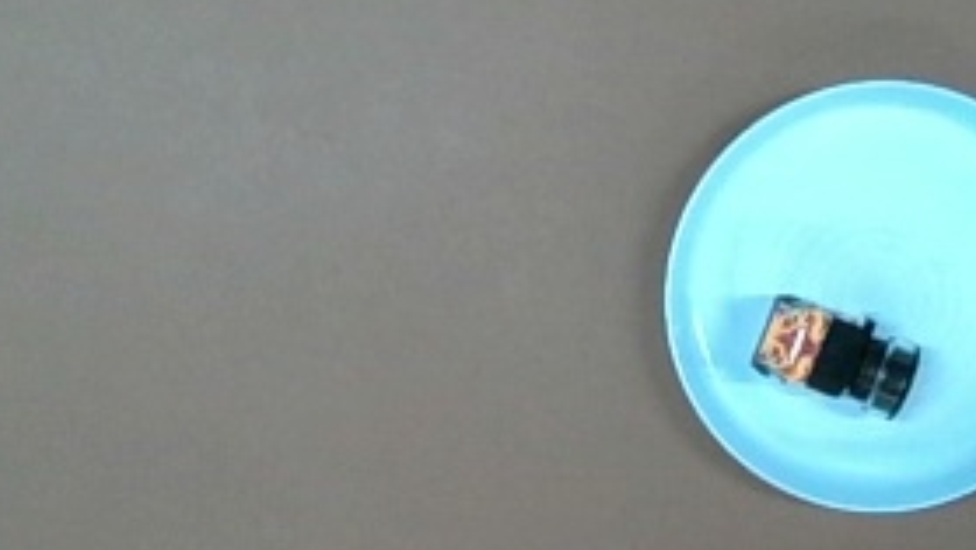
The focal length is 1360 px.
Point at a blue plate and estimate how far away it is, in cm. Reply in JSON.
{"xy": [900, 204], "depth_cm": 59.2}
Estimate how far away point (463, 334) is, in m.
0.607
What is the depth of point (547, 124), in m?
0.597
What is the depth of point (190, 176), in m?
0.604
